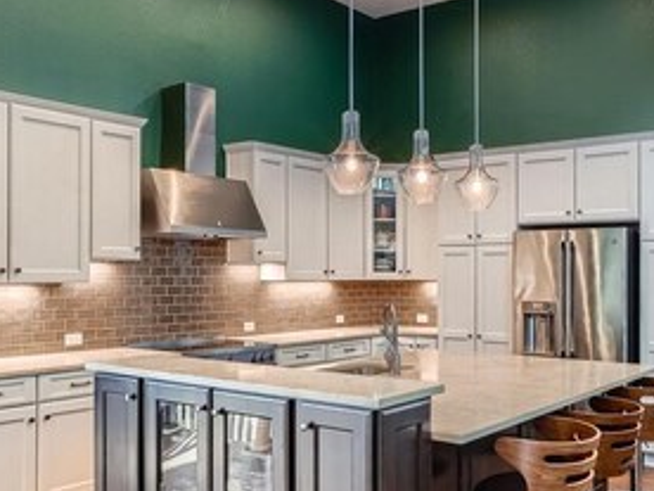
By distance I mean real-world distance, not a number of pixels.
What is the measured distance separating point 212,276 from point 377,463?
391 cm

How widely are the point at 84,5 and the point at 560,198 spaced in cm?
381

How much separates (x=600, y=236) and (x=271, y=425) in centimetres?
383

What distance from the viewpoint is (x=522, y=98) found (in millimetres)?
6900

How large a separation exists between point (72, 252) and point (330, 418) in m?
2.93

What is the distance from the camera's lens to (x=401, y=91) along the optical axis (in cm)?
770

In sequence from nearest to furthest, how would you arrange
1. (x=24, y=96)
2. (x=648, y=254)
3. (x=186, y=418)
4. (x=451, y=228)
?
(x=186, y=418), (x=24, y=96), (x=648, y=254), (x=451, y=228)

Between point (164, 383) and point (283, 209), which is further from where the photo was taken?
point (283, 209)

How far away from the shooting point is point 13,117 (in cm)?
462

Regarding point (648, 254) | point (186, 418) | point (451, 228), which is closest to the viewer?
point (186, 418)

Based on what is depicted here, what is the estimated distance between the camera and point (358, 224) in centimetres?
701

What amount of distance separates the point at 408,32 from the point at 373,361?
4497 millimetres

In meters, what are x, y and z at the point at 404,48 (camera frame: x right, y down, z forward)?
(0.79, -1.97, 7.75)

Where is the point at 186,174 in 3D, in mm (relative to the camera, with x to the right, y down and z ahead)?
(-1010, -506, 5609)

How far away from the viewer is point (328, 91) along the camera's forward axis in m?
7.42

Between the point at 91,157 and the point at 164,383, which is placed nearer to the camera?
the point at 164,383

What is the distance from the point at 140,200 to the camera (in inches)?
212

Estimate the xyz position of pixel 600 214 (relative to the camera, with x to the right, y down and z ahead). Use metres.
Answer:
(2.14, -0.24, 5.86)

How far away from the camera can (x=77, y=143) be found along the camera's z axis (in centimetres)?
494

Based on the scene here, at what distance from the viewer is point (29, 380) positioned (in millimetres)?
4339

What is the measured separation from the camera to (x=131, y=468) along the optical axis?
313 centimetres

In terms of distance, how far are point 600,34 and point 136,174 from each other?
4023 mm

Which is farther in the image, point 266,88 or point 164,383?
point 266,88
